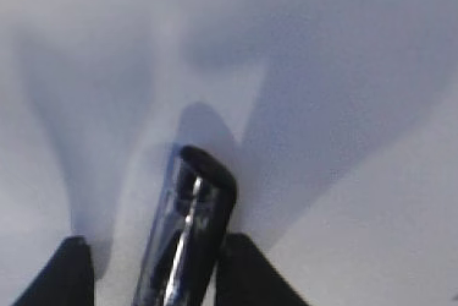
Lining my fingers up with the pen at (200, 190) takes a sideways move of 0.9 cm to the right.
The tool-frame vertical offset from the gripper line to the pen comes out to 1.9 cm up.
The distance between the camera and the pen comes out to 10.7 cm.
